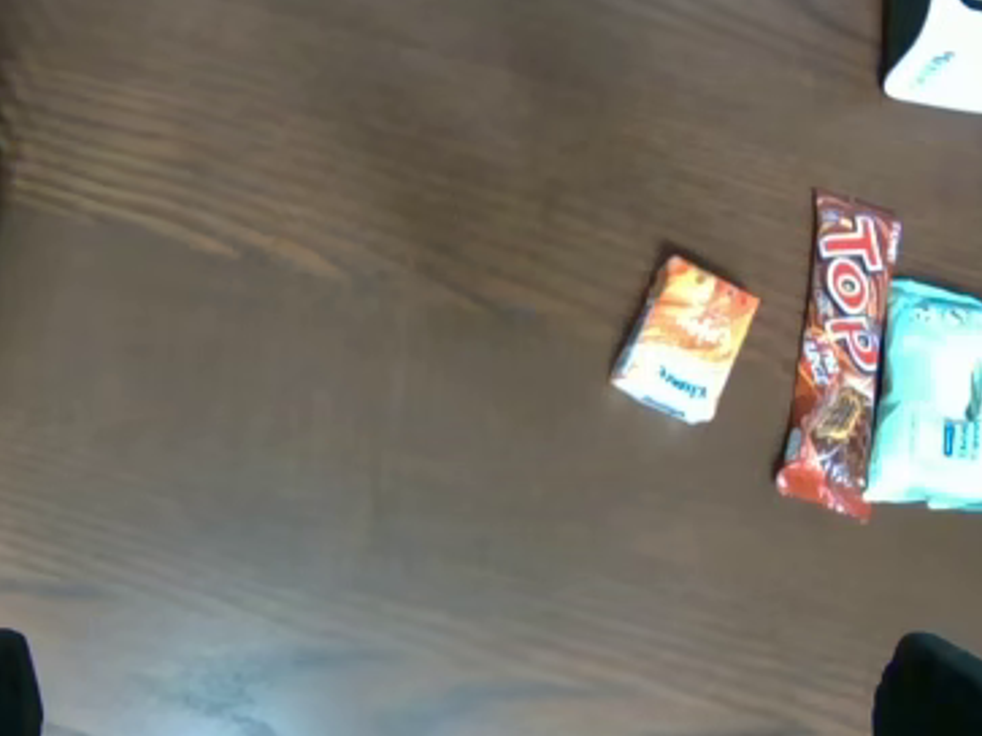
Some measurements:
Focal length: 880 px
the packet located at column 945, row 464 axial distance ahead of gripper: 12.3 inches
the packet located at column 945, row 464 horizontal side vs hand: Right
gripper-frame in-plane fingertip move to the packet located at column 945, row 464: Right 9.9 inches; down 6.7 inches
